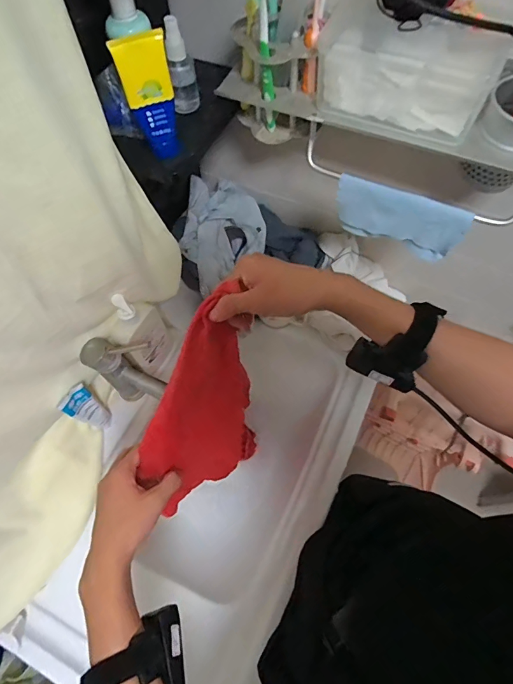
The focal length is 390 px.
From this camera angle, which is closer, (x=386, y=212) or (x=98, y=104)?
(x=98, y=104)

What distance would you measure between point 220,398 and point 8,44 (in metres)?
0.375

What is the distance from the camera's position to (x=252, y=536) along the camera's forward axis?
71.4 cm

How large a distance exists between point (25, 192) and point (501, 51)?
0.482 m

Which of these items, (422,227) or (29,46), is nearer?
(29,46)

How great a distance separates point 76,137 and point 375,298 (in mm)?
326

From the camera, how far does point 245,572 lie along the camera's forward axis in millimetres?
664

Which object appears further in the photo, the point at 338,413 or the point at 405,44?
the point at 338,413

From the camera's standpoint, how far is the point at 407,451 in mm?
1337

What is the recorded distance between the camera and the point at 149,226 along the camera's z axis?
56.9 cm

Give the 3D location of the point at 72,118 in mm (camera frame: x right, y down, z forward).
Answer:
(-173, -211, 370)

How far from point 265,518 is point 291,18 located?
2.471ft

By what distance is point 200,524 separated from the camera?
719mm

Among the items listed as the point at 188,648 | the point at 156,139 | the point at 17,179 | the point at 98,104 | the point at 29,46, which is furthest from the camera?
the point at 188,648

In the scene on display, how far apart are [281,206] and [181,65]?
0.322 m

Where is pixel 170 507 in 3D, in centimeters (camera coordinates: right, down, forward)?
(-12.3, 23.6, 55.9)

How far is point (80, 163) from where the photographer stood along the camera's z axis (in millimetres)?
396

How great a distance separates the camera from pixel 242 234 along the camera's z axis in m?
0.735

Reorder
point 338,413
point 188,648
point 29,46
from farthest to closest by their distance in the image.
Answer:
point 338,413
point 188,648
point 29,46

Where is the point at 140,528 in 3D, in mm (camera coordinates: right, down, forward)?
(-115, 185, 390)

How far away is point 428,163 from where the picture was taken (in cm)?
54.7

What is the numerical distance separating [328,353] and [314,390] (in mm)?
85

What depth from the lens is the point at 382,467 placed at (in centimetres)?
140.3
